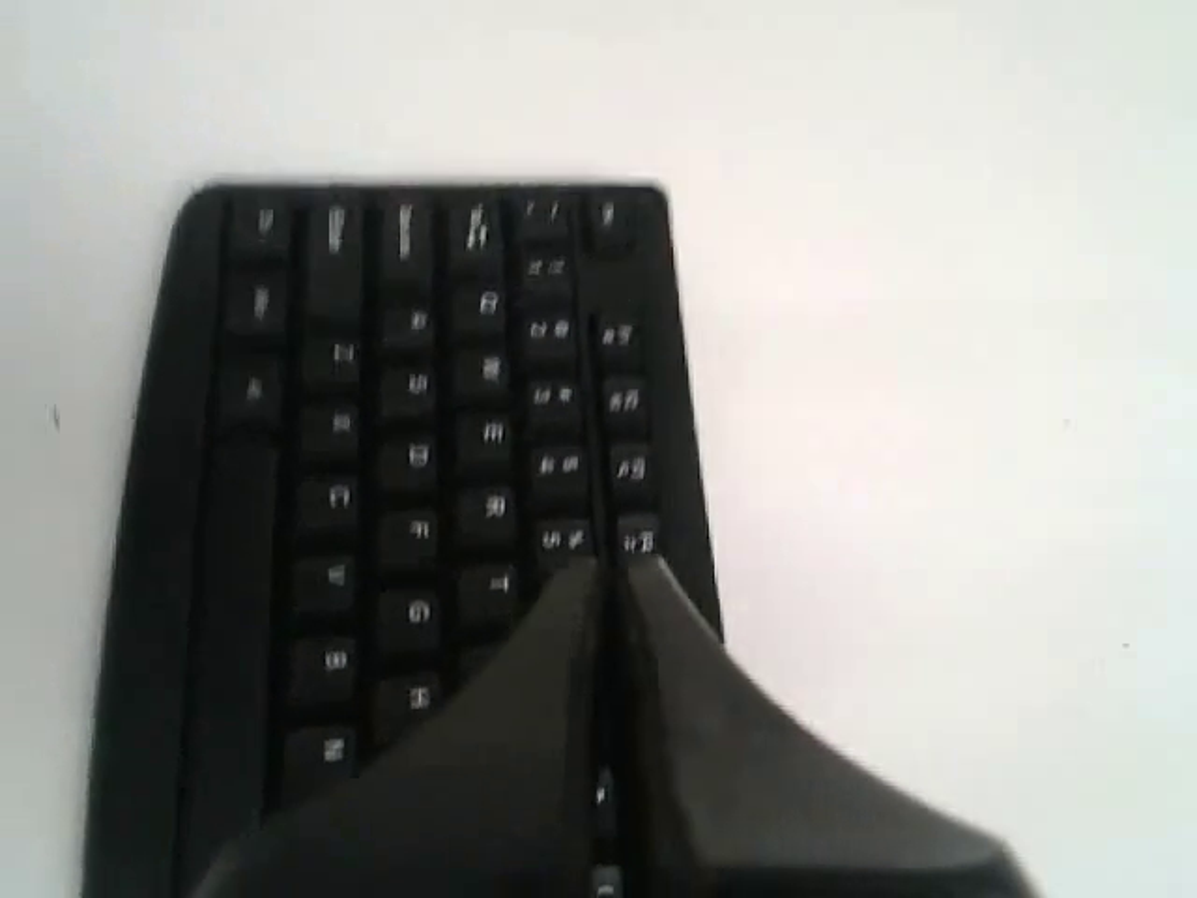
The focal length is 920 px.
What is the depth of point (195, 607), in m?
0.21
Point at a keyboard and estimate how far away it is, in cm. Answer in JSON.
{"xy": [414, 403], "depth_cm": 23.8}
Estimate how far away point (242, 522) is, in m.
0.22
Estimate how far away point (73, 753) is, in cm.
21.5
